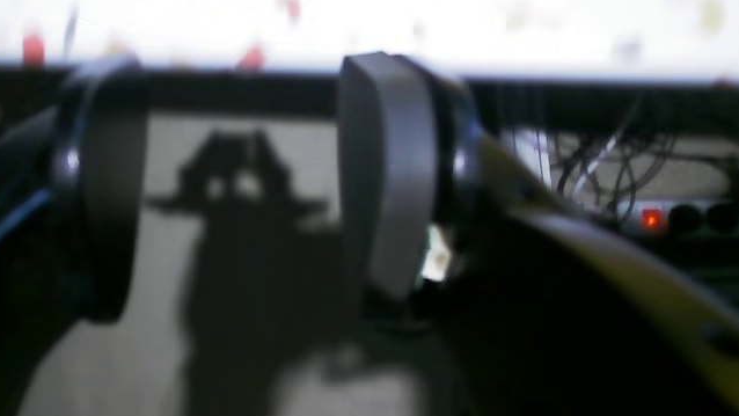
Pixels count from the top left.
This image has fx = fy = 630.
Prompt: The spot at pixel x=524, y=36 or the spot at pixel x=441, y=109, farther from camera?
Response: the spot at pixel x=524, y=36

Prompt: The spot at pixel x=701, y=57 or the spot at pixel x=0, y=180, farther from camera?
Response: the spot at pixel x=701, y=57

Prompt: The spot at pixel x=404, y=224 or the spot at pixel x=181, y=28, farther from camera?
Response: the spot at pixel x=181, y=28

